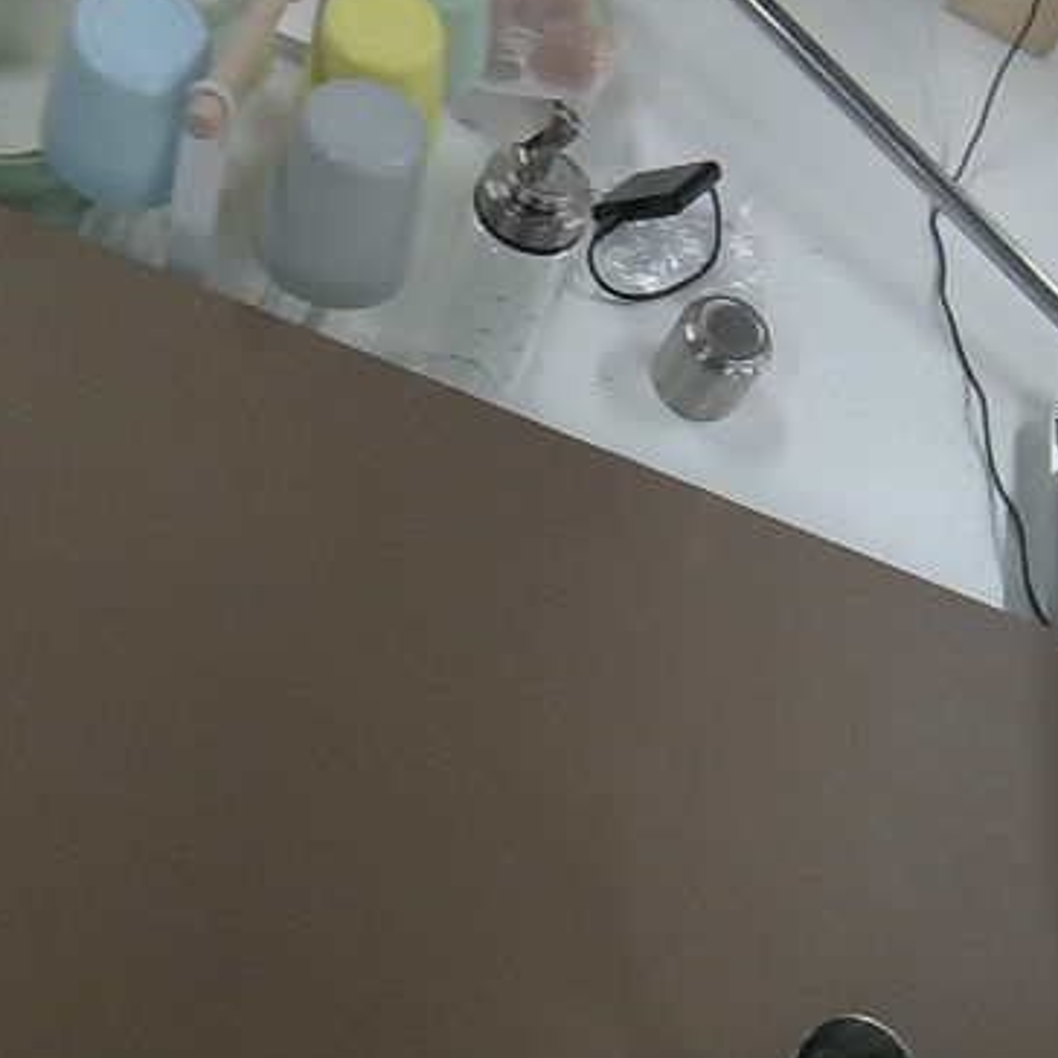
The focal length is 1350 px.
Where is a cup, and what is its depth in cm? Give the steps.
Pixel: (135, 53)
Edges: (57, 72), (180, 108)
Size in pixels = √((180 - 57)² + (108 - 72)²) = 128 px
Real size ≈ 5.3 cm
Distance = focal length · real size / size in pixels = 1350 · 5.3 / 128 = 55.9 cm
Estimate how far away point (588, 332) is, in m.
0.792
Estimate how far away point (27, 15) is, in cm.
69.7
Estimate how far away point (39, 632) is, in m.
0.501
